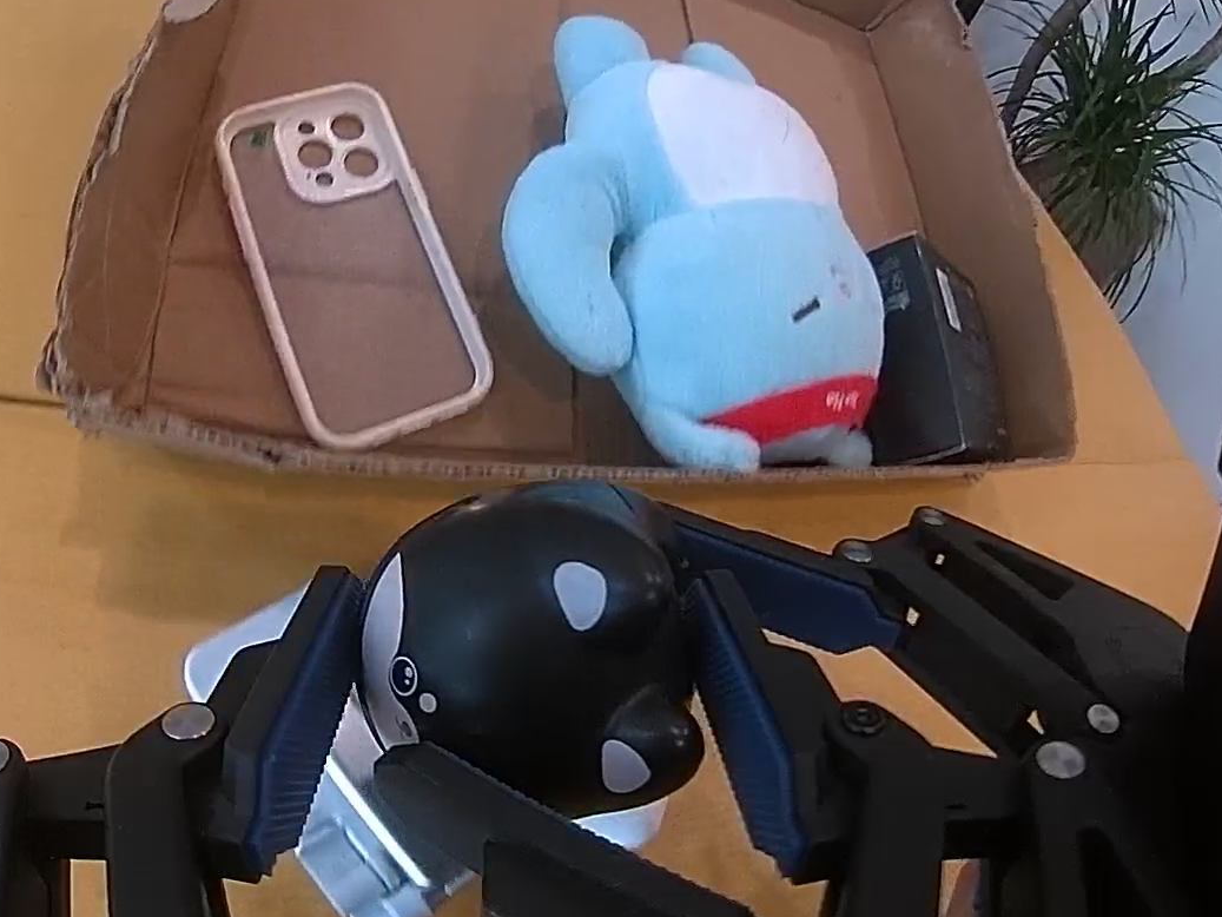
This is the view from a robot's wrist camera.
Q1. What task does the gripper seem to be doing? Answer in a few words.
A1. Moving objects into or out of a cardboard box

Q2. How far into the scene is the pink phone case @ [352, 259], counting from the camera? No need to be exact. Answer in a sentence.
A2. The camera sees the pink phone case @ [352, 259] at a depth of 287 mm.

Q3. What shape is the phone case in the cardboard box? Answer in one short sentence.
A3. It is a rectangle with rounded corners.

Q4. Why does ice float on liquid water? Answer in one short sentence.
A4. Ice floats because it is less dense than liquid water.

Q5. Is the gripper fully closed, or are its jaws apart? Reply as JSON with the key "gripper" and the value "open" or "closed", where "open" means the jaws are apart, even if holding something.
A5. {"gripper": "open"}

